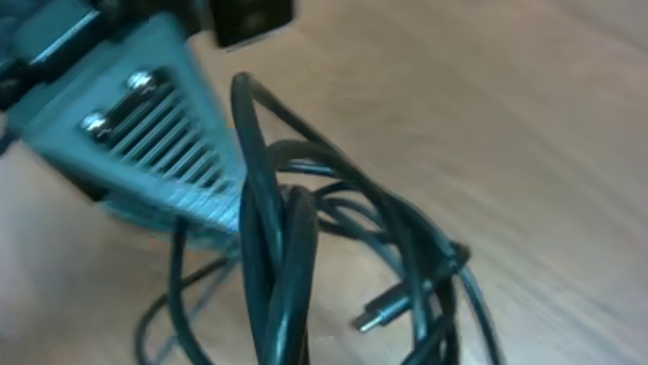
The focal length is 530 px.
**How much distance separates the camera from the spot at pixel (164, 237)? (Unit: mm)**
523mm

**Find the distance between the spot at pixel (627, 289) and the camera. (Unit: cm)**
46.0cm

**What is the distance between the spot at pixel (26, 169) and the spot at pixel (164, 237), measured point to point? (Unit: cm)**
19.8cm

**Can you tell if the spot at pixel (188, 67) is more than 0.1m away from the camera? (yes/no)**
yes

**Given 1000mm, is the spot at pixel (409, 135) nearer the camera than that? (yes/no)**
yes

